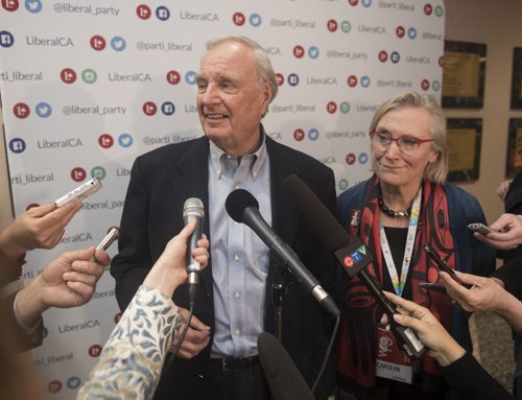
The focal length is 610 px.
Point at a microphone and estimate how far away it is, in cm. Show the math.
Location: (350, 257)
Endpoints: (289, 175), (421, 355)
Size in pixels = √((421 - 289)² + (355 - 175)²) = 223 px
True size ≈ 39.3 cm
Distance from the camera = focal length · true size / size in pixels = 610 · 39.3 / 223 = 107.5 cm
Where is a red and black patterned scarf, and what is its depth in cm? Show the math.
Location: (419, 272)
Endpoints: (352, 380), (435, 184)
Size in pixels = √((435 - 352)² + (380 - 184)²) = 213 px
True size ≈ 54.3 cm
Distance from the camera = focal length · true size / size in pixels = 610 · 54.3 / 213 = 155.5 cm
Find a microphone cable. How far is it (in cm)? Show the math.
Location: (327, 353)
Endpoints: (313, 392), (339, 315)
Size in pixels = √((339 - 313)² + (392 - 315)²) = 81 px
True size ≈ 12.9 cm
Distance from the camera = focal length · true size / size in pixels = 610 · 12.9 / 81 = 97.1 cm
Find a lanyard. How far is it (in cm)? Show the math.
Location: (407, 250)
Endpoints: (395, 291), (421, 186)
Size in pixels = √((421 - 395)² + (291 - 186)²) = 108 px
True size ≈ 27.1 cm
Distance from the camera = focal length · true size / size in pixels = 610 · 27.1 / 108 = 153.1 cm
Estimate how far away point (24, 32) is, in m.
1.47
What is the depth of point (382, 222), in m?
1.60
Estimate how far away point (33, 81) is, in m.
1.50
